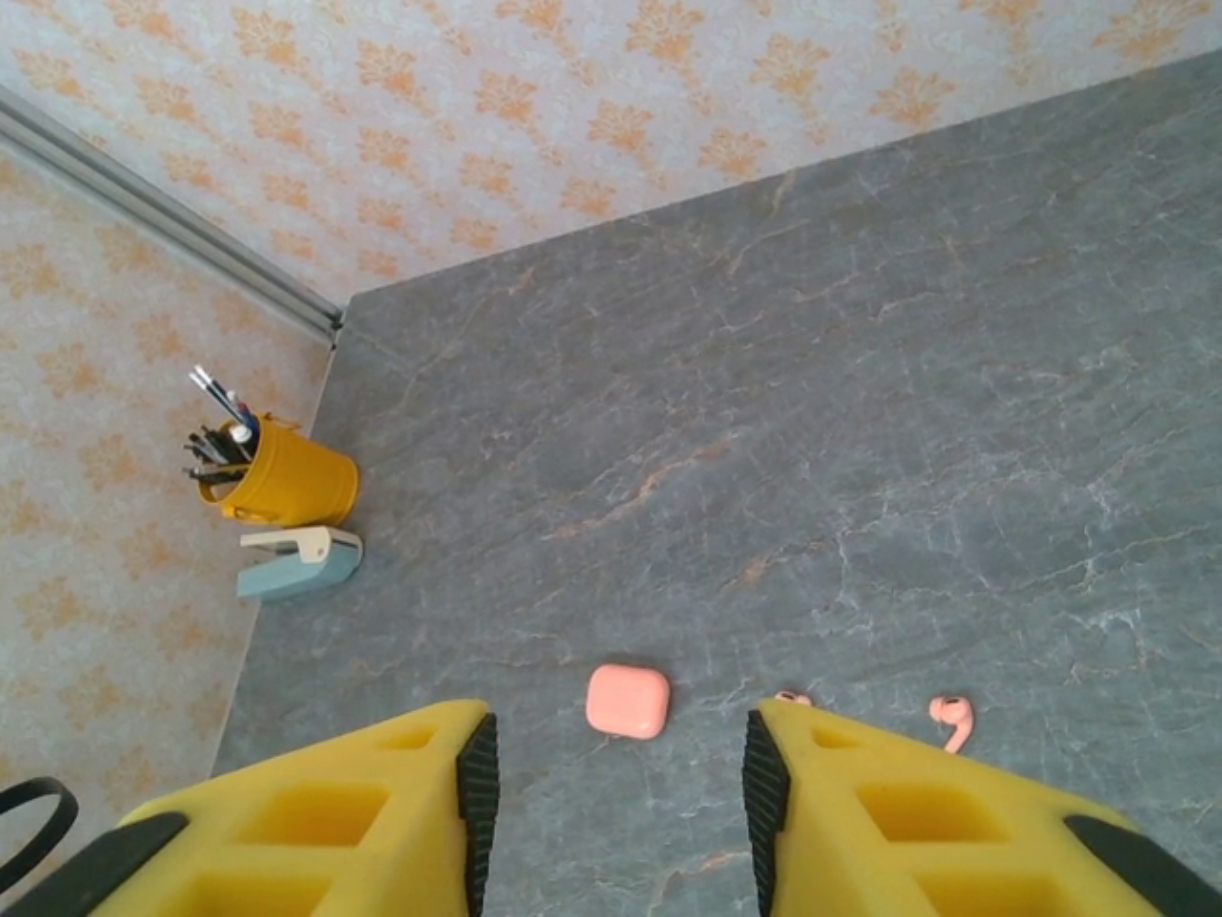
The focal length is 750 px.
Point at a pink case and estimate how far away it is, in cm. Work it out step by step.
Pixel: (625, 698)
Edges: (622, 734), (632, 668)
Apparent size = sqrt((632 - 622)^2 + (734 - 668)^2) = 67 px
Actual size: about 4.3 cm
Distance from the camera = focal length * actual size / apparent size = 750 * 4.3 / 67 = 48.1 cm
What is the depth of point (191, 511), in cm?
80.1
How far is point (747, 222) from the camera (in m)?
0.63
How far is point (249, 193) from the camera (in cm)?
76.0
